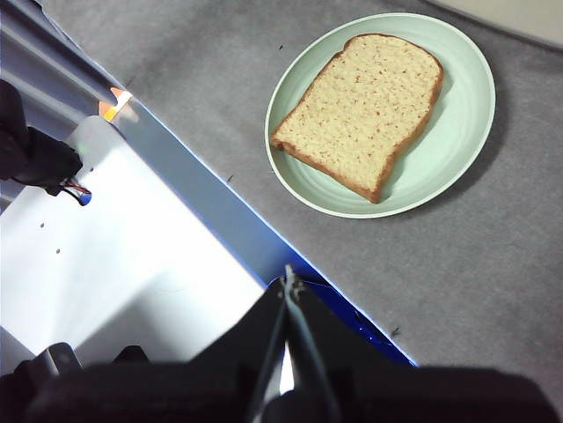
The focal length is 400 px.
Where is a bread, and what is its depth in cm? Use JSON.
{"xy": [361, 109], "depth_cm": 35.4}
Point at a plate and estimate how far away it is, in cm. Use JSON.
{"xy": [457, 150], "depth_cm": 32.8}
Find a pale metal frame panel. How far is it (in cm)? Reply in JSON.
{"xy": [133, 265], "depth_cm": 41.5}
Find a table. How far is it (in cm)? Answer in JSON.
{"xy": [493, 292], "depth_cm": 29.3}
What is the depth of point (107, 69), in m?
0.536
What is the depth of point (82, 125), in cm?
51.6
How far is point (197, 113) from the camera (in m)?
0.455
